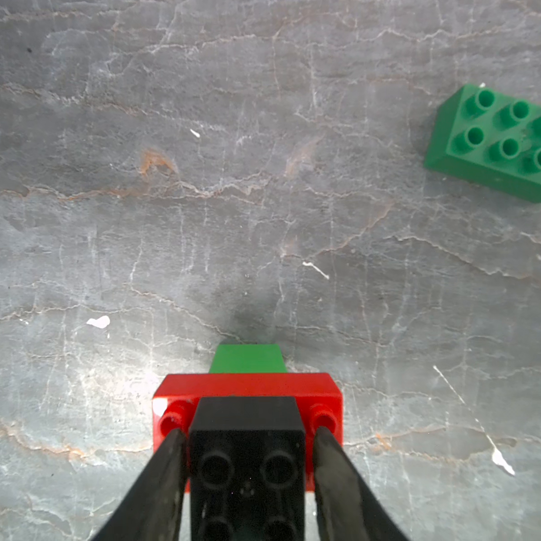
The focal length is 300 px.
(1) What vertical jog, in the gripper's own frame, puts the fingertips in line with the green brick at (518, 147) (m)? Roughly is fine.
Solution: 0.07 meters up
(2) How far forward, along the gripper's axis, is the green brick at (518, 147) from the tips of the jaws (m)? Roughly is fine.
Solution: 0.08 meters
(3) is the green brick at (518, 147) left of the jaws
Solution: no
